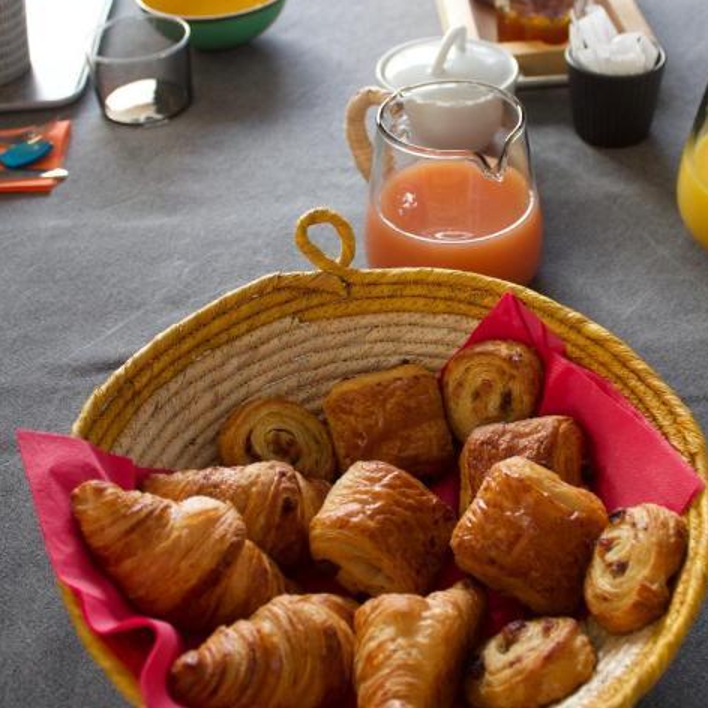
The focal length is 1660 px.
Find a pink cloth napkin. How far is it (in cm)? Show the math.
Location: (155, 642)
Edges: (77, 594), (653, 432)
Size in pixels = √((653 - 77)² + (594 - 432)²) = 598 px
True size ≈ 26.5 cm
Distance = focal length · true size / size in pixels = 1660 · 26.5 / 598 = 73.6 cm
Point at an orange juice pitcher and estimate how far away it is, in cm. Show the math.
Location: (447, 179)
Edges: (371, 87), (519, 282)
Size in pixels = √((519 - 371)² + (282 - 87)²) = 245 px
True size ≈ 13.8 cm
Distance = focal length · true size / size in pixels = 1660 · 13.8 / 245 = 93.5 cm
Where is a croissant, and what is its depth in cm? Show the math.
Location: (176, 554)
Edges: (71, 504), (269, 599)
Size in pixels = √((269 - 71)² + (599 - 504)²) = 220 px
True size ≈ 9.4 cm
Distance = focal length · true size / size in pixels = 1660 · 9.4 / 220 = 70.9 cm
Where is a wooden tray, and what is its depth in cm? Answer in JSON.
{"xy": [483, 18], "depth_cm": 127.0}
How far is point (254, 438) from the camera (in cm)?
80.3
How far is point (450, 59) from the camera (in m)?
1.07
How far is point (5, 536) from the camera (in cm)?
84.0
